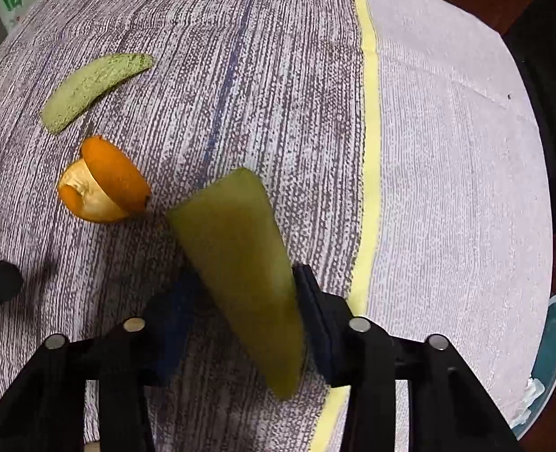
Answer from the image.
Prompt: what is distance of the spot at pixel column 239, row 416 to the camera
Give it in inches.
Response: Around 4.6 in.

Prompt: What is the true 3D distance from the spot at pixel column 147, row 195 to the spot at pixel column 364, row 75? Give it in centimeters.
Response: Estimated: 14.8 cm.

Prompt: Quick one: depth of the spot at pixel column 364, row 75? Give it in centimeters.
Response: Looks like 15.2 cm.

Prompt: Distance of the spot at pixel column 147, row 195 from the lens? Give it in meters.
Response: 0.117 m from the camera.

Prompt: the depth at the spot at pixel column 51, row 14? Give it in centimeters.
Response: About 13.9 cm.

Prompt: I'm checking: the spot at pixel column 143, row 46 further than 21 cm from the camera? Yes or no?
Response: no

